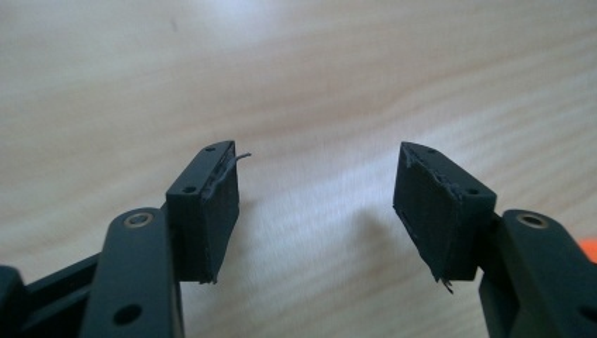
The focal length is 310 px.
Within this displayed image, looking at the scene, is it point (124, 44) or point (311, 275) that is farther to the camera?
point (124, 44)

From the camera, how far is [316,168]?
0.132 meters

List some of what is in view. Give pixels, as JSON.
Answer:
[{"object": "highlighter", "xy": [589, 249]}]

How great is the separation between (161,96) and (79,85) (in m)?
0.041

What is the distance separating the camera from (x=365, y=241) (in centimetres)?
11.8

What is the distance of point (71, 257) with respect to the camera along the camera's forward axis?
0.108 metres

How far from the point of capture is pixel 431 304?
0.109 meters

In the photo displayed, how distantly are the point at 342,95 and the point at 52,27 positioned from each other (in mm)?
162

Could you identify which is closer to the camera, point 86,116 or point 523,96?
point 86,116

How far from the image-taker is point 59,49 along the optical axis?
0.158 metres

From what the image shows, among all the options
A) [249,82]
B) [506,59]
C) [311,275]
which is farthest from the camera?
[506,59]

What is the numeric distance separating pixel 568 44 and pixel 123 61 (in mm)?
256

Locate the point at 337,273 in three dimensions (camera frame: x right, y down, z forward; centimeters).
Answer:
(1.4, 3.8, 11.2)

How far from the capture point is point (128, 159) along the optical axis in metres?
0.129

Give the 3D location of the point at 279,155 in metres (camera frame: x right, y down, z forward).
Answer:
(-0.008, -0.006, 0.134)

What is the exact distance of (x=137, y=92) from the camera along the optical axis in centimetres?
14.7

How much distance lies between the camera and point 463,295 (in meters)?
0.105
